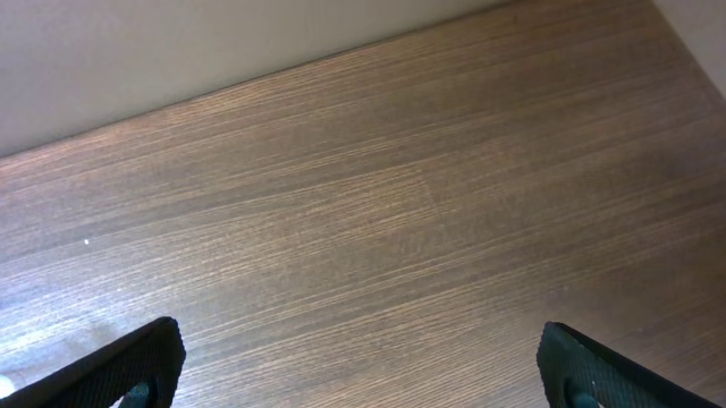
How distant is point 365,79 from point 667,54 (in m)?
0.320

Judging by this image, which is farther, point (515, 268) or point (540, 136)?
point (540, 136)

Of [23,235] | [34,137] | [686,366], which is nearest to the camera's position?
[686,366]

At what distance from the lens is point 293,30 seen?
33.8cm

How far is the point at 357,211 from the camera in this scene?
32.7 centimetres

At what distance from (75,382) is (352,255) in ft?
0.847

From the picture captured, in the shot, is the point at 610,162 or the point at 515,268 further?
the point at 610,162

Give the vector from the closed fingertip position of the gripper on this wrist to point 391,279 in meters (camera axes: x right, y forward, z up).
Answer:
(0.027, 0.215, -0.030)

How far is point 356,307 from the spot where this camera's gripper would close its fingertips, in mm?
215

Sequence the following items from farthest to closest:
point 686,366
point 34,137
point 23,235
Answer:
point 34,137 > point 23,235 > point 686,366

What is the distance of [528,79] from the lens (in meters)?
0.371

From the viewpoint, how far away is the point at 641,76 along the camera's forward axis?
0.375 meters

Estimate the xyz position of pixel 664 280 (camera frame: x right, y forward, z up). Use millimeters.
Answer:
(262, 313, -67)

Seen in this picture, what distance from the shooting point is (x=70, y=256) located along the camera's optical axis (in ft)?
1.021

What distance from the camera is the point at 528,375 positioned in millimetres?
289

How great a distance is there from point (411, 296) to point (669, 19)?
41.3 centimetres

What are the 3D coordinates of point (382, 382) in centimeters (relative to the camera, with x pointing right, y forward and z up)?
(1.8, 28.7, -14.1)

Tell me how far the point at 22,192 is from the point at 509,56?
48.3 cm

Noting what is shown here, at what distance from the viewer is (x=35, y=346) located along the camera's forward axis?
11.41 inches

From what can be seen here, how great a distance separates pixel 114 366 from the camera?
6.9cm

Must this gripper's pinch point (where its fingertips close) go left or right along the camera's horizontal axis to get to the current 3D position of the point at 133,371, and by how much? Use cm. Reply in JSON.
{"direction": "left", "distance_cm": 4.6}

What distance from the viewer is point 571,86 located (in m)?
0.370

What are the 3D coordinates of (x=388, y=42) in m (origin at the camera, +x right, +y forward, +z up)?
(0.030, 0.382, 0.167)

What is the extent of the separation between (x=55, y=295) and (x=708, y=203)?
0.578 m

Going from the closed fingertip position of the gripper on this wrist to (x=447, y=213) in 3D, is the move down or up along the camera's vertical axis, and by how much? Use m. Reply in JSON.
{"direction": "up", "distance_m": 0.025}

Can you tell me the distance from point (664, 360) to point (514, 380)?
12.4cm

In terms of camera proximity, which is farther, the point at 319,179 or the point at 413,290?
the point at 319,179
